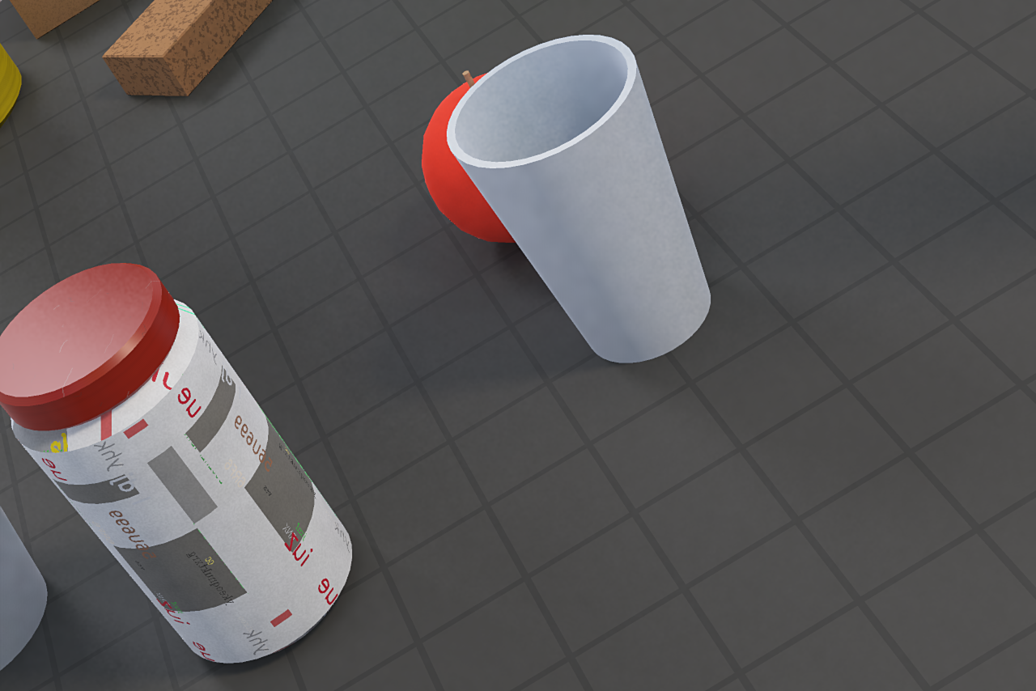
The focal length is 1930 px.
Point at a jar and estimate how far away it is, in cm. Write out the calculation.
Location: (171, 462)
Opposite edges: (38, 295), (313, 627)
Apparent span = √((313 - 38)² + (627 - 295)²) = 431 px
Physical span ≈ 14.2 cm
Depth = focal length × physical span / apparent span = 1930 × 14.2 / 431 = 63.6 cm
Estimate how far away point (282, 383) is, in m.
0.762
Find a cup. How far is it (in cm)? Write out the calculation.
Location: (587, 192)
Opposite edges: (525, 50), (625, 362)
Apparent span = √((625 - 525)² + (362 - 50)²) = 328 px
Physical span ≈ 11.5 cm
Depth = focal length × physical span / apparent span = 1930 × 11.5 / 328 = 67.7 cm
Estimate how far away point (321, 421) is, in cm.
73.4
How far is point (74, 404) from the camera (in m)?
0.573
